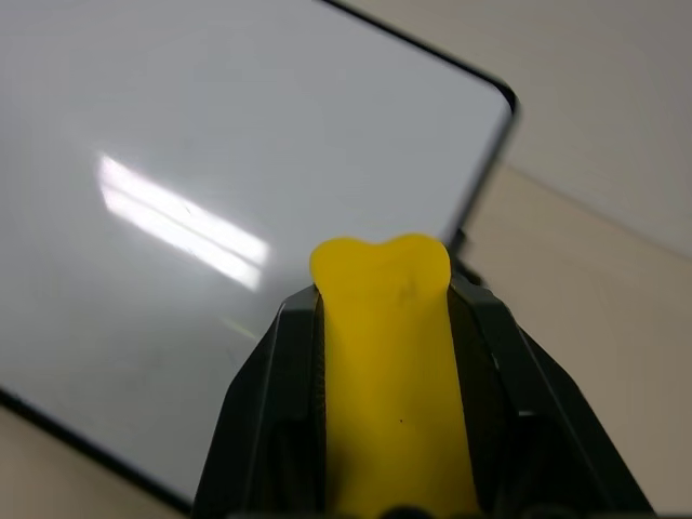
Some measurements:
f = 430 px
Work out how far the yellow eraser at x=385, y=357 is from the spot at x=376, y=344. Give it in mm.
Answer: ~3 mm
Q: distance between the spot at x=486, y=295 and the spot at x=233, y=416 in mm?
Answer: ~54 mm
What's the length of the vector from the spot at x=423, y=429 to the spot at x=495, y=309 in mm?
Answer: ~26 mm
